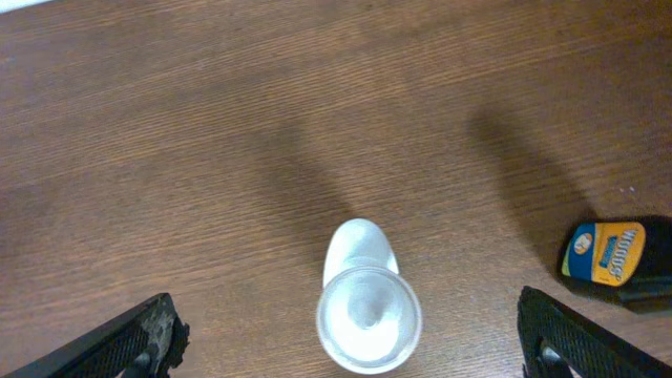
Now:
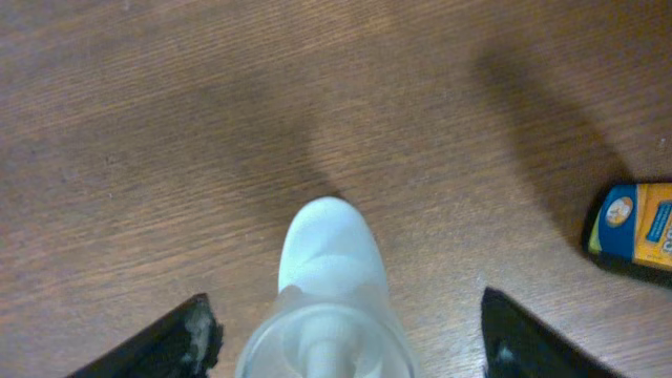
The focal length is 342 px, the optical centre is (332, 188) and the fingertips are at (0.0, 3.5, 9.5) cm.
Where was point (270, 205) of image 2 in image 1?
[303, 227]
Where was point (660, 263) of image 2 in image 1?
[608, 284]
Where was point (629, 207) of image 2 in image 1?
[589, 240]
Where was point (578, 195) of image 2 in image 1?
[553, 231]
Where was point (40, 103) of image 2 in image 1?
[127, 138]
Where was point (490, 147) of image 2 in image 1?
[482, 189]
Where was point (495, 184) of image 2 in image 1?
[486, 219]
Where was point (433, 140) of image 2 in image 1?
[436, 181]
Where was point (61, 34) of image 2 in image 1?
[148, 85]
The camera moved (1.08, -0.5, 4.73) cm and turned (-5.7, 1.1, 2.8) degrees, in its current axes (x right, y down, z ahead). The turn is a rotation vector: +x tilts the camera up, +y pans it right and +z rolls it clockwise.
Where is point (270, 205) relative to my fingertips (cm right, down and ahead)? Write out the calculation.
Match in image 1: (303, 227)
Lens distortion: small
Without the rotation = (303, 227) rotated by (5.7, -1.1, -2.8) degrees = (298, 194)
Parallax in x = 298 - 270 = 28 px
Pixels from centre = 298 - 332 = -34 px
Depth = (focal length × move right - pixels from centre × move ahead) / parallax = (342 × 1.08 - (-34) × 4.73) / 28 = (369.36 - (-160.82)) / 28 = 530.18 / 28 = 18.9 cm
Right of the camera = (x - centre x) × depth / focal length = (270 - 332) × 18.9 / 342 = -3.4 cm
Down from the camera = (y - centre y) × depth / focal length = (205 - 188) × 18.9 / 342 = 0.9 cm
Offset = (right, down, depth) - fingertips = (-3.4, 0.9, 18.9) - (0.0, 3.5, 9.5) = (-3.4, -2.6, 9.4) cm
Between the fingers? no
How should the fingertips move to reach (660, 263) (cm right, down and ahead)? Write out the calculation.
Match in image 1: (608, 284)
Lens distortion: small
Without the rotation = (608, 284) rotated by (5.7, -1.1, -2.8) degrees = (595, 234)
Parallax in x = 595 - 660 = -65 px
Pixels from centre = 595 - 332 = 263 px
Depth = (focal length × move right - pixels from centre × move ahead) / parallax = (342 × 1.08 - 263 × 4.73) / (-65) = (369.36 - 1243.99) / (-65) = -874.63 / (-65) = 13.5 cm
Right of the camera ≈ 13.1 cm
Down from the camera ≈ 3.0 cm
Offset = (right, down, depth) - fingertips = (13.1, 3.0, 13.5) - (0.0, 3.5, 9.5) = (13.1, -0.5, 4.0) cm
Between the fingers? no
